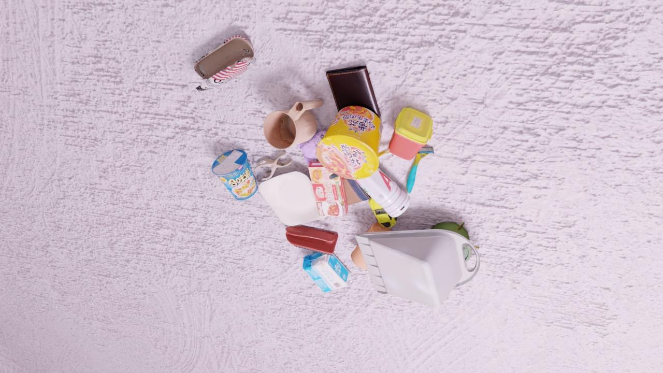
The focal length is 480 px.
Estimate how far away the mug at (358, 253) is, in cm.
126.6
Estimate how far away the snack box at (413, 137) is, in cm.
101.4
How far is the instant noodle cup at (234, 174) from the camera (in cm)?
123.5
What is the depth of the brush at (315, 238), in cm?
131.7
